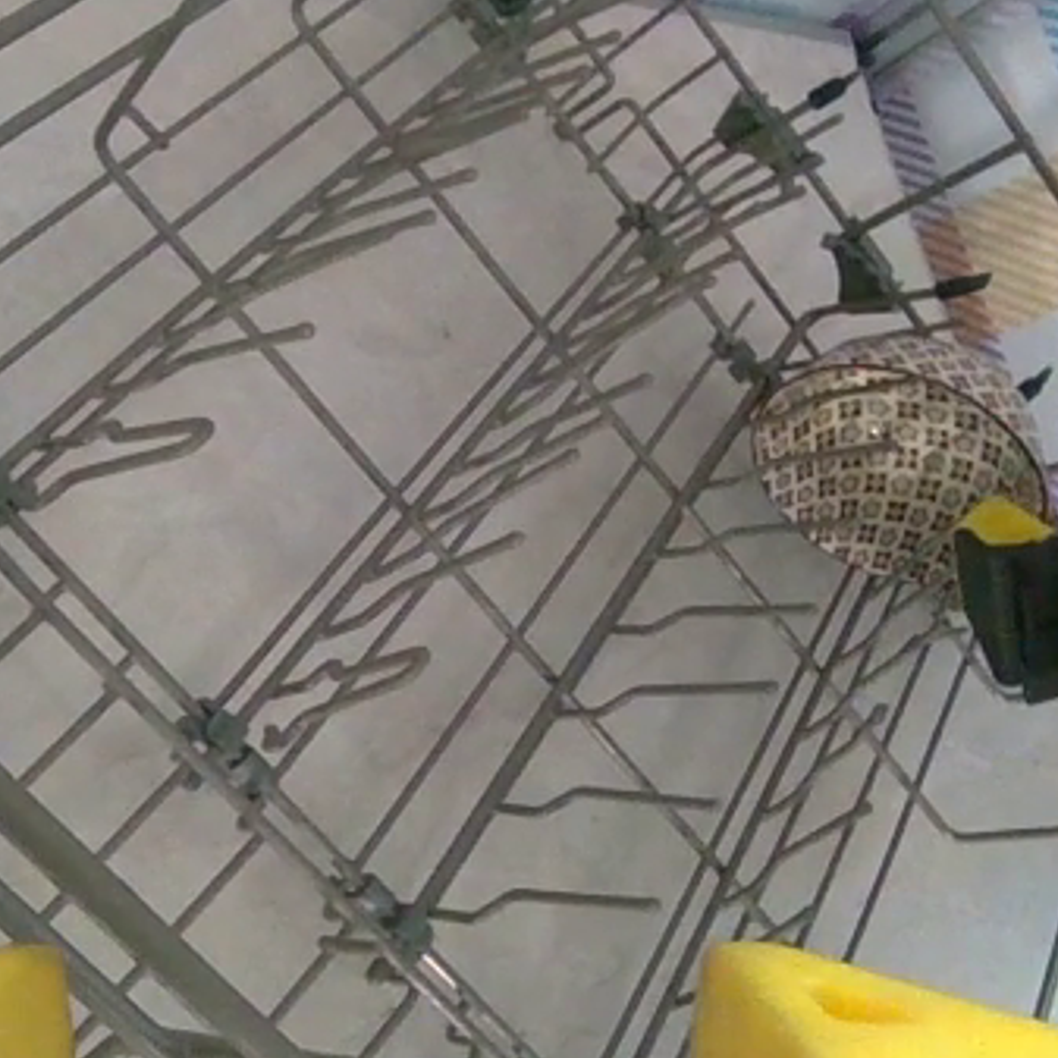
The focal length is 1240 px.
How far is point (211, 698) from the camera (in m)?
0.411
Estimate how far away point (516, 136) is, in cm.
56.4
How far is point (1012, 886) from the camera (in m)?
0.614
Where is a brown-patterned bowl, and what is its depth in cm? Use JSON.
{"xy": [896, 431], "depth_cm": 49.5}
